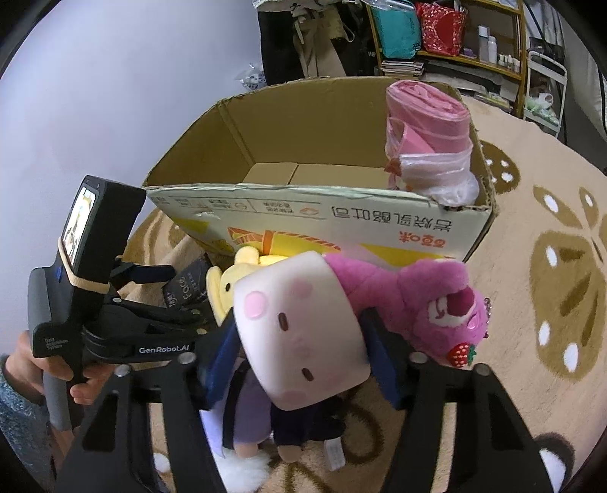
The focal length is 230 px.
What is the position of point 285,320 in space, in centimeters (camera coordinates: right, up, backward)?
(-0.7, -2.8, -9.3)

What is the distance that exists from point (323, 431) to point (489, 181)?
0.157m

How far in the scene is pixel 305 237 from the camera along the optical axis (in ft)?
0.464

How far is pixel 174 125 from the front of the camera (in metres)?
0.848

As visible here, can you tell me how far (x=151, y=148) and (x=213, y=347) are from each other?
1.109 metres

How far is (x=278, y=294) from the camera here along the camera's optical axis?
98mm

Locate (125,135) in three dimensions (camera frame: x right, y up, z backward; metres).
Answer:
(-0.759, 0.498, -0.698)

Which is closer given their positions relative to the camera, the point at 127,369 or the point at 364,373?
the point at 127,369

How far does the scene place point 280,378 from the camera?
0.090 m

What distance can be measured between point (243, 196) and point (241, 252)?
0.069 metres

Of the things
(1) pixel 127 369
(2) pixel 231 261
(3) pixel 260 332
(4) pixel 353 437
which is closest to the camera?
(1) pixel 127 369

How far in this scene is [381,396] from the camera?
13.4 cm

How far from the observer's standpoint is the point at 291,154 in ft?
0.882

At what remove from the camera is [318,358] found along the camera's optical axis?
91 mm

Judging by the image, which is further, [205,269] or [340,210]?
[205,269]

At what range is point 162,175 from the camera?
180 mm

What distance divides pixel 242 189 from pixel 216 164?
16.1 centimetres

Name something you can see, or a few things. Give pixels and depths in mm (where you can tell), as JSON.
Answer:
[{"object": "pink bear plush", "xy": [428, 303], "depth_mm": 109}, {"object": "pink bag roll", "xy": [425, 125], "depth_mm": 67}, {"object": "patterned rug", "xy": [531, 265]}, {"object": "purple-dressed doll", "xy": [246, 409], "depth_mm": 104}, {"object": "open cardboard box", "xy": [341, 227], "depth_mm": 119}]
